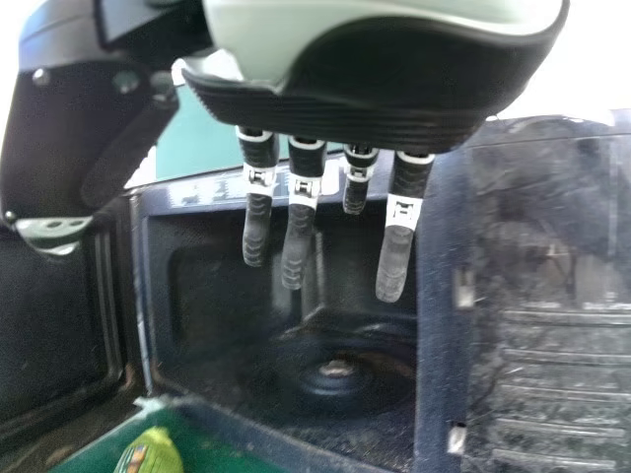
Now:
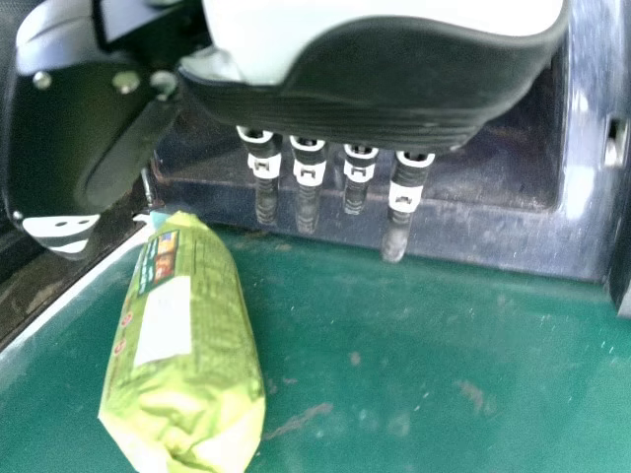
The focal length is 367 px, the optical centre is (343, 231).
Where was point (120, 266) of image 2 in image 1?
[115, 441]
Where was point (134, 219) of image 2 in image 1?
[134, 402]
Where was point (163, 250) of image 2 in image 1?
[134, 459]
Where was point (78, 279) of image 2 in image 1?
[85, 444]
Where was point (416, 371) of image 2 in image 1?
out of view
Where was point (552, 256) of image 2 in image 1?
out of view
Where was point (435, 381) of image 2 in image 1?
out of view
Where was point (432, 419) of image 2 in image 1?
out of view
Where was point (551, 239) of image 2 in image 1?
out of view
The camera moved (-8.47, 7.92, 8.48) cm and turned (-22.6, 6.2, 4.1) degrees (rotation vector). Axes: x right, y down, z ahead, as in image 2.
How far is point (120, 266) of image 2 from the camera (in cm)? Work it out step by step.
In image 1: (115, 441)
Lens distortion: too large to triangulate
Depth by eye ~ 24.6 cm
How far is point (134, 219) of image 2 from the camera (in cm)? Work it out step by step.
In image 1: (134, 402)
Lens distortion: too large to triangulate
Depth by eye ~ 28.8 cm
